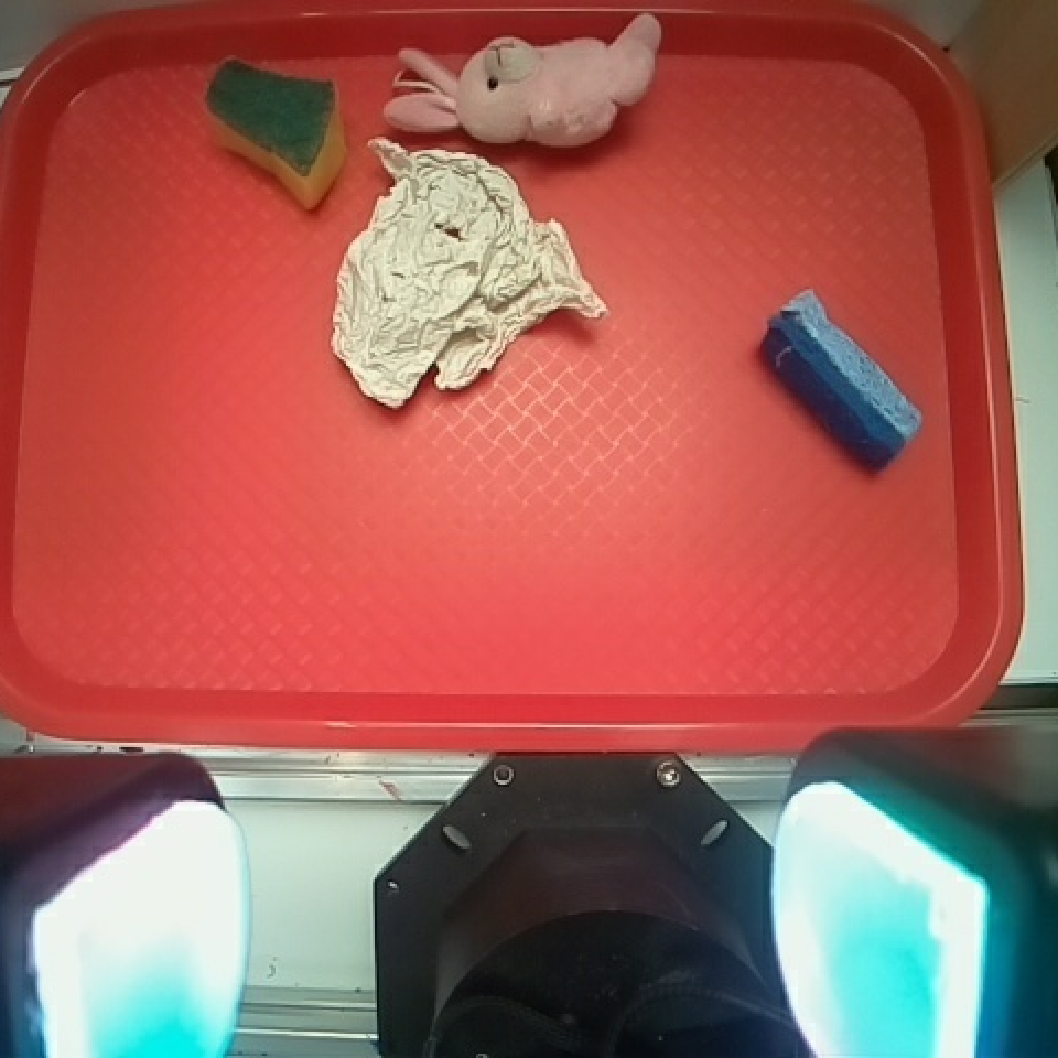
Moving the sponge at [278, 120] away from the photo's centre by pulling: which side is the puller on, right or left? Left
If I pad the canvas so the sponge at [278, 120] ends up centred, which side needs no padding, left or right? Right
